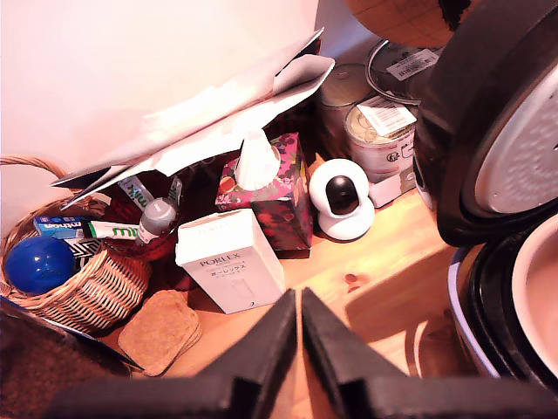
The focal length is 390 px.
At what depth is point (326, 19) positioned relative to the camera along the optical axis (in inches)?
26.44

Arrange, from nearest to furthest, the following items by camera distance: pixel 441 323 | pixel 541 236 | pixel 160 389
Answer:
pixel 160 389 → pixel 541 236 → pixel 441 323

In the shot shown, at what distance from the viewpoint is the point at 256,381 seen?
2.95 inches

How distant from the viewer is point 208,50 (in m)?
0.64

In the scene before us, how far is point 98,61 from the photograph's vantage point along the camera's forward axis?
23.34 inches

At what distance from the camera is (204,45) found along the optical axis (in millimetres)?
631

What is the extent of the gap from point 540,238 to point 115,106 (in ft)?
2.02

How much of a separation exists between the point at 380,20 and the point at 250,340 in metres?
0.50

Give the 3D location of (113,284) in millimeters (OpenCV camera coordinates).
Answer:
(-251, 114, 592)

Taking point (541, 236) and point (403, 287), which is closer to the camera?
point (541, 236)

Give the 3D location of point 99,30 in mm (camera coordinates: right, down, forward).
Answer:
(-259, -251, 564)

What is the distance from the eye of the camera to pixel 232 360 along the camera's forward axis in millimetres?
86

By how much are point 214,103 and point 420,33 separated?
0.925 ft

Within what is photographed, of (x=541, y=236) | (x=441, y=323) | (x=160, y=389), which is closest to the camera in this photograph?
(x=160, y=389)

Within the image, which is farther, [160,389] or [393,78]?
[393,78]

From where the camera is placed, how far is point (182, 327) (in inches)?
23.11

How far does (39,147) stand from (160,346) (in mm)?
380

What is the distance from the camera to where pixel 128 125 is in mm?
681

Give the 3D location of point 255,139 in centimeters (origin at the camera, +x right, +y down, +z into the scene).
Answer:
(-3.3, -8.7, 50.0)

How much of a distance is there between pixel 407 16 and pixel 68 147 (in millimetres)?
559

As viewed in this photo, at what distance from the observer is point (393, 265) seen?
1.864ft

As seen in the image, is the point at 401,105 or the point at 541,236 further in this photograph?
the point at 401,105

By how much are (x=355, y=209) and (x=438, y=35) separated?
0.819 feet
